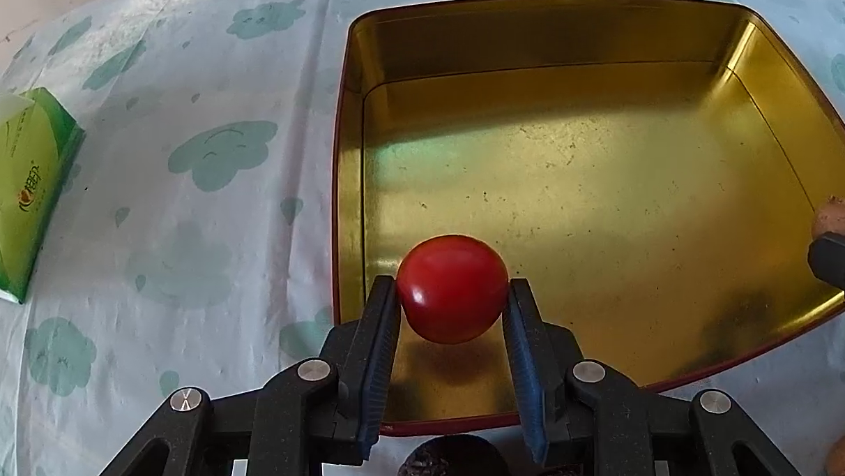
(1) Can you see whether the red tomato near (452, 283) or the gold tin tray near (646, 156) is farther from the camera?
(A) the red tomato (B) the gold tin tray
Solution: B
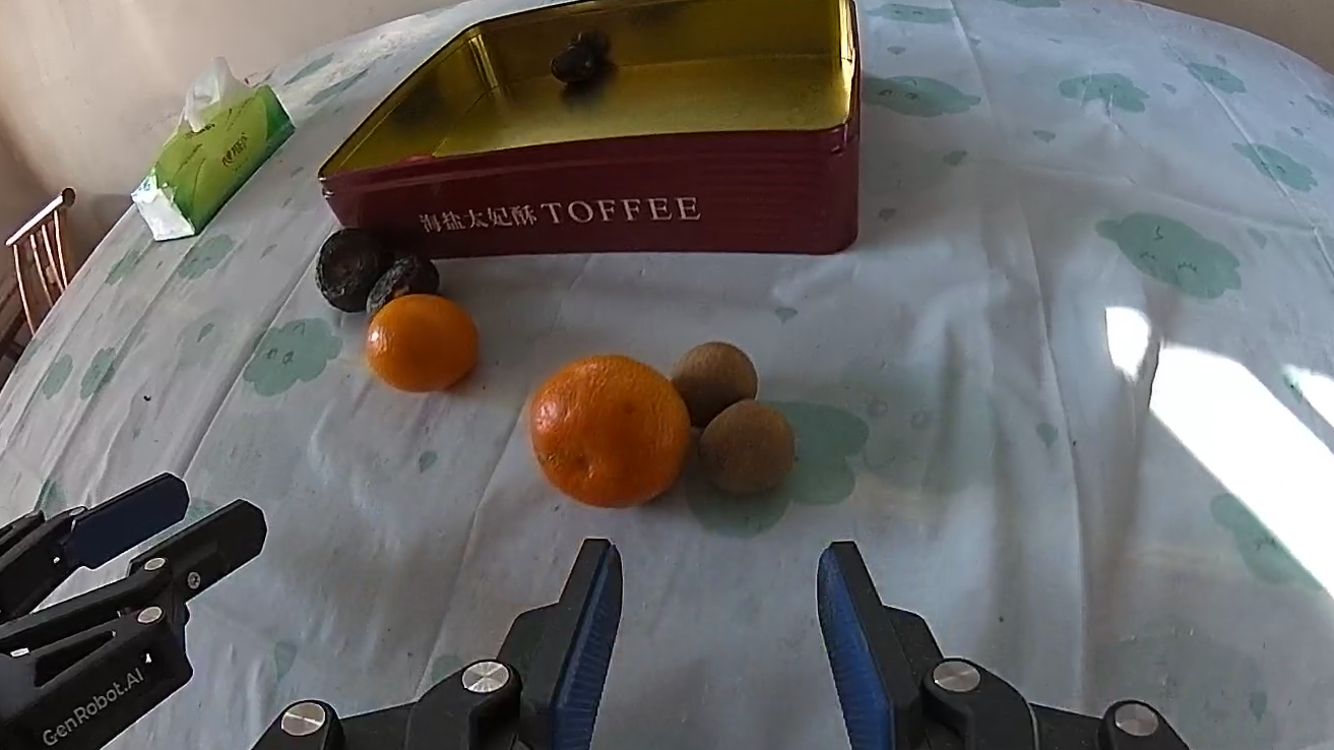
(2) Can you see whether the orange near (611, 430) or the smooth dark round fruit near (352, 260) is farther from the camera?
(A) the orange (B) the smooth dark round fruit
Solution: B
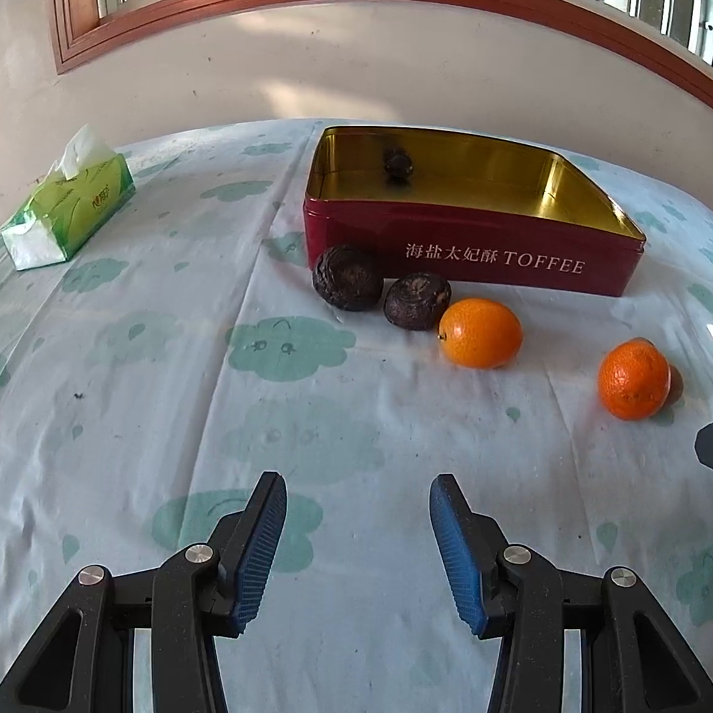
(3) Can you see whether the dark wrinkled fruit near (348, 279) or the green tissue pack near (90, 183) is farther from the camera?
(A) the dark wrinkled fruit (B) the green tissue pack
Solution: B
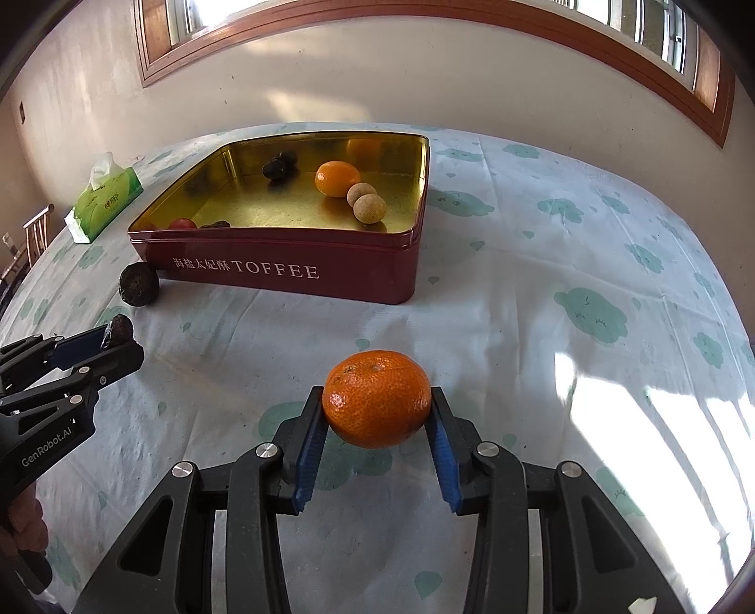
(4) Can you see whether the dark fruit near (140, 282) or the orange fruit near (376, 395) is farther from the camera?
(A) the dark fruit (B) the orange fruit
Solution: A
